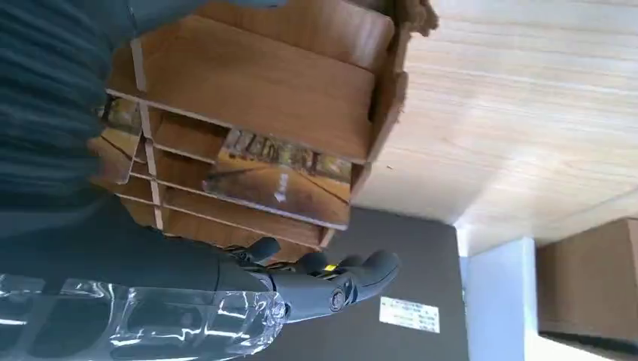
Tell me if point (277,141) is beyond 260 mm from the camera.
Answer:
Nope
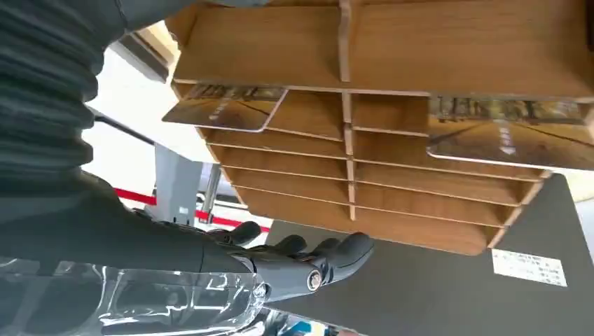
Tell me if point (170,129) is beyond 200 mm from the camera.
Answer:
Yep
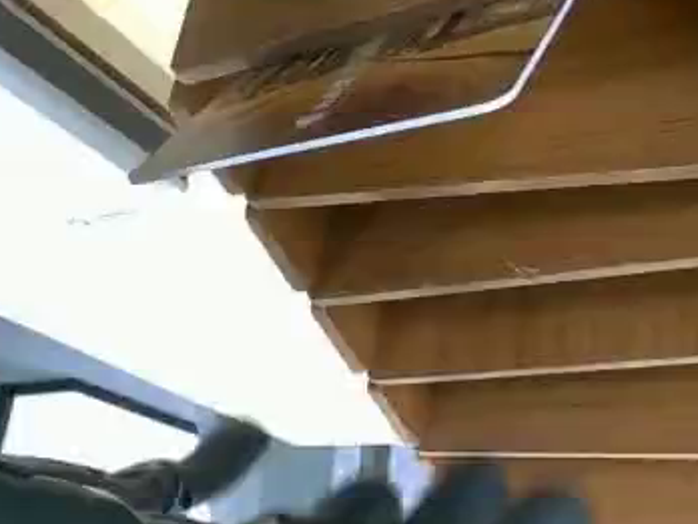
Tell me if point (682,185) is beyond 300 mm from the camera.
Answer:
Nope
